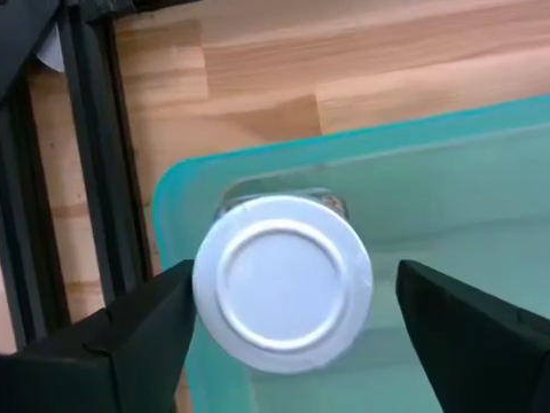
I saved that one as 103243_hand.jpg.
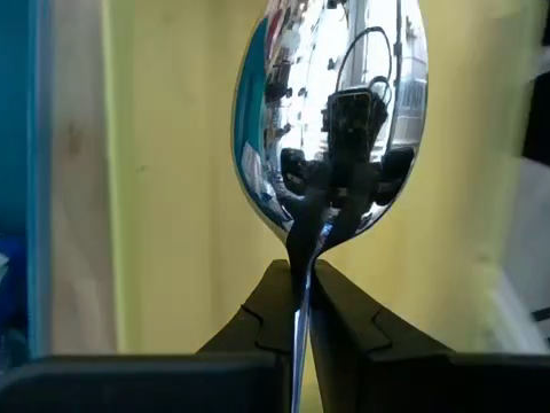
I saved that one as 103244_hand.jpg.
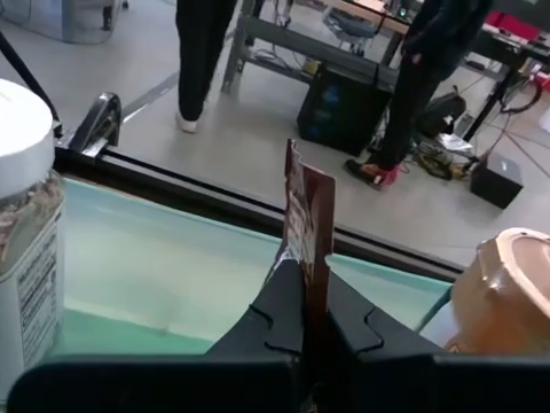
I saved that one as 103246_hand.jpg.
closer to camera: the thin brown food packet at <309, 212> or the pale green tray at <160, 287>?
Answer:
The thin brown food packet
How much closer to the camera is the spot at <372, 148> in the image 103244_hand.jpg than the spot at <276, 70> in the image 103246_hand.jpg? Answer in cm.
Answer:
267.2 cm
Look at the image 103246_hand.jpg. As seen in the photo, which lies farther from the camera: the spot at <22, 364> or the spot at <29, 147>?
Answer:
The spot at <22, 364>
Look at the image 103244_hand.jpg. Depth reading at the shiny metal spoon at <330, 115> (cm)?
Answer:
7.6 cm
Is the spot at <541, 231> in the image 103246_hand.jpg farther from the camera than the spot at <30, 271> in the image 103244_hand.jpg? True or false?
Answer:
True
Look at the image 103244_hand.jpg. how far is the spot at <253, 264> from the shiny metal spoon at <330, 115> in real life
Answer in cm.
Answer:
15.0 cm
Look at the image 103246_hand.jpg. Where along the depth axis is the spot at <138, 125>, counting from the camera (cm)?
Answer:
198.5 cm
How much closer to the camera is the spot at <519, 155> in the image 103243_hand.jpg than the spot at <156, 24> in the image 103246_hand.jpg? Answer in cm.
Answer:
335.6 cm
